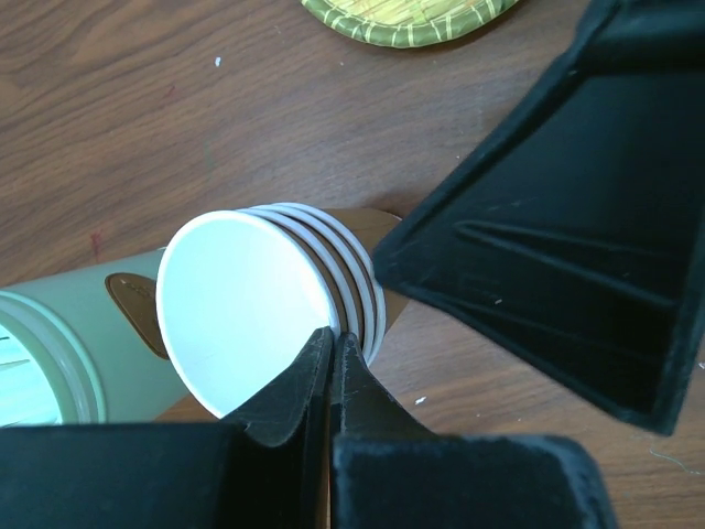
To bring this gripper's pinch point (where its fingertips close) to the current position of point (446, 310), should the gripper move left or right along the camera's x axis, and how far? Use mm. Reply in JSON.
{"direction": "right", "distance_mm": 30}

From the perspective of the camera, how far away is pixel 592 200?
7.9 centimetres

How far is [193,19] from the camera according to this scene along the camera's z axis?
0.29 metres

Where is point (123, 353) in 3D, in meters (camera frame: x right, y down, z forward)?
(-0.117, 0.042, 0.211)

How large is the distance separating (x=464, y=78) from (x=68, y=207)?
319 mm

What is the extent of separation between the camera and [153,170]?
0.32 m

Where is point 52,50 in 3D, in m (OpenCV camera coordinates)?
(-0.231, -0.164, 0.320)

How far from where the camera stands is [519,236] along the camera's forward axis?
3.59 inches

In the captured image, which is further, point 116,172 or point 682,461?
point 116,172

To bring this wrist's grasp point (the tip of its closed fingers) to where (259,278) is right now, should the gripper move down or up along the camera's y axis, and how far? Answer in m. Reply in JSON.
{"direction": "up", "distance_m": 0.020}

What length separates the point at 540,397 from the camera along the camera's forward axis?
0.927ft

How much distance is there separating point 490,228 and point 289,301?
0.394 ft

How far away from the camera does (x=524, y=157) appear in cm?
8.6

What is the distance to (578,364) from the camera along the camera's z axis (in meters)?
0.08

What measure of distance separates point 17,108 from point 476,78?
0.35 m

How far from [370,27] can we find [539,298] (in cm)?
20.9

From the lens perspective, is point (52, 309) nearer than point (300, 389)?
No

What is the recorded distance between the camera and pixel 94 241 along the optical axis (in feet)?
1.13

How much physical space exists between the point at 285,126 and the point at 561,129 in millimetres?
236

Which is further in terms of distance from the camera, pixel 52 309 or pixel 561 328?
pixel 52 309

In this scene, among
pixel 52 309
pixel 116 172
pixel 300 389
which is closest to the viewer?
pixel 300 389

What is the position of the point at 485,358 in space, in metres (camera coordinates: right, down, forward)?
(0.084, 0.061, 0.287)

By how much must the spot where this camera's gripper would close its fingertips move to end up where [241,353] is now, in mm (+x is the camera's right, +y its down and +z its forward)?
(-43, 12, 37)

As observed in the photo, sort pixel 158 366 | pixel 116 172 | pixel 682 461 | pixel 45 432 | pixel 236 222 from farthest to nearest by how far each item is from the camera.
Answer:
pixel 116 172, pixel 682 461, pixel 158 366, pixel 236 222, pixel 45 432

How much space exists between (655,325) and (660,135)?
3.2 cm

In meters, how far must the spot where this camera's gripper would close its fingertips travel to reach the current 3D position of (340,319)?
0.008

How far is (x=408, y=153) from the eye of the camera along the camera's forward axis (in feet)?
0.89
